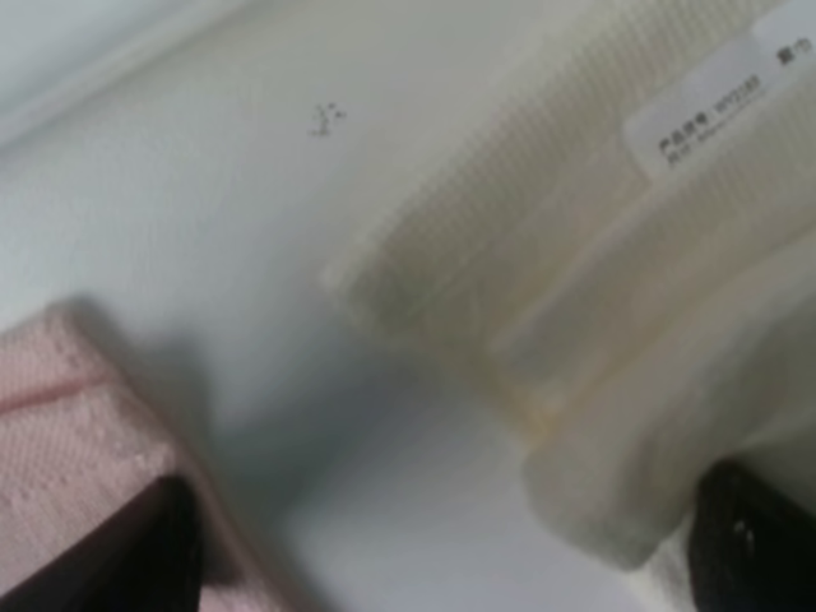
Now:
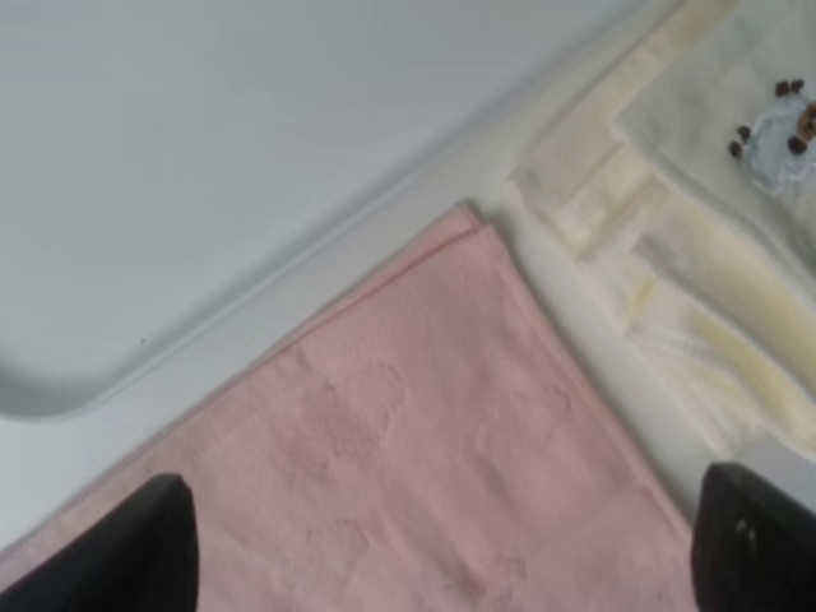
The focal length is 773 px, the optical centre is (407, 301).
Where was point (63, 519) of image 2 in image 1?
out of view
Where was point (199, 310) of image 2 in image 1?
out of view
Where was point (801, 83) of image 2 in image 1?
out of view
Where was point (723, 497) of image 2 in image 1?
on the gripper
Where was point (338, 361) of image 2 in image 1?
out of view
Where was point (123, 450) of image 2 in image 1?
out of view
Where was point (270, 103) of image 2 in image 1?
out of view
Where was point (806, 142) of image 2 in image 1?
out of view
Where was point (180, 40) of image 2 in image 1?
out of view
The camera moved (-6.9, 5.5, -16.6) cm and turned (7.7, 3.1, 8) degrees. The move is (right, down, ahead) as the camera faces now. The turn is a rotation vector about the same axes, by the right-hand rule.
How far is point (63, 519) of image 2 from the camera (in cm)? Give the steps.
Same point in image 1: out of view, so can't triangulate
Estimated depth ≈ 26.7 cm
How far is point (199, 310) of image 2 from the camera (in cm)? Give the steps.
Same point in image 1: out of view, so can't triangulate
Estimated depth ≈ 25.9 cm
